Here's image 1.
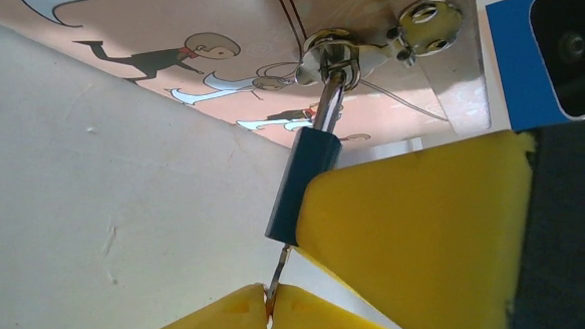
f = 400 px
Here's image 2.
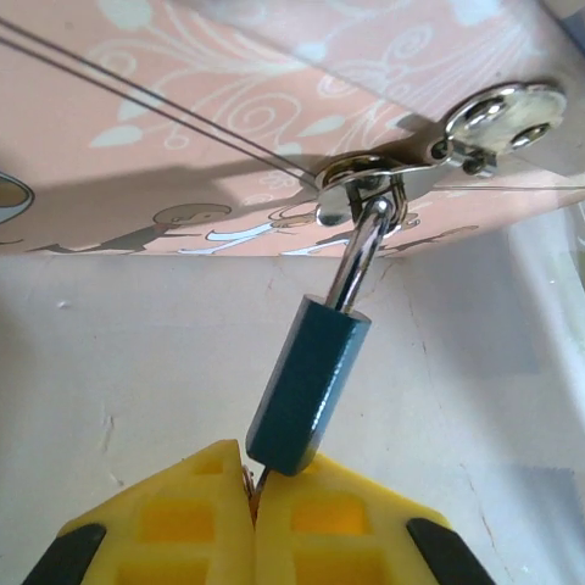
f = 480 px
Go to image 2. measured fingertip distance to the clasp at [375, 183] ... 58 millimetres
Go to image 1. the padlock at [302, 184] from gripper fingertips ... 33 millimetres
